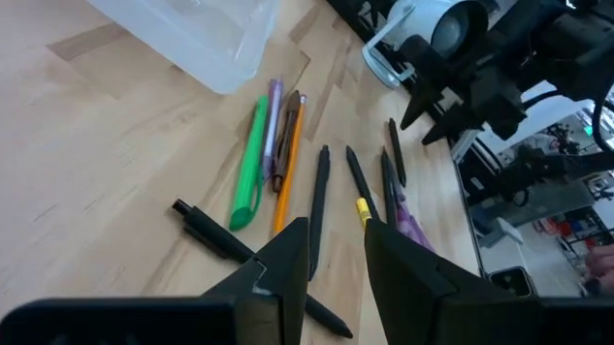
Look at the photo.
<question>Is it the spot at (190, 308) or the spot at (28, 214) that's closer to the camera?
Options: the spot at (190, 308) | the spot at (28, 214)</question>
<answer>the spot at (190, 308)</answer>
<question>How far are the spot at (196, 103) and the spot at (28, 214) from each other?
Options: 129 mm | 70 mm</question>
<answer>129 mm</answer>
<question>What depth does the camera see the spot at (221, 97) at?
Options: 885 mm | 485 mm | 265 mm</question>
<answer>265 mm</answer>
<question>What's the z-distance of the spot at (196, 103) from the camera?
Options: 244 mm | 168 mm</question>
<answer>244 mm</answer>
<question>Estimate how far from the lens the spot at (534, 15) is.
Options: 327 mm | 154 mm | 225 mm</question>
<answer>327 mm</answer>
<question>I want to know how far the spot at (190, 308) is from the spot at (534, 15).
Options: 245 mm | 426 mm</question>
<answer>426 mm</answer>
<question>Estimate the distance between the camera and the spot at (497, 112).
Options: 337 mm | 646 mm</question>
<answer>337 mm</answer>
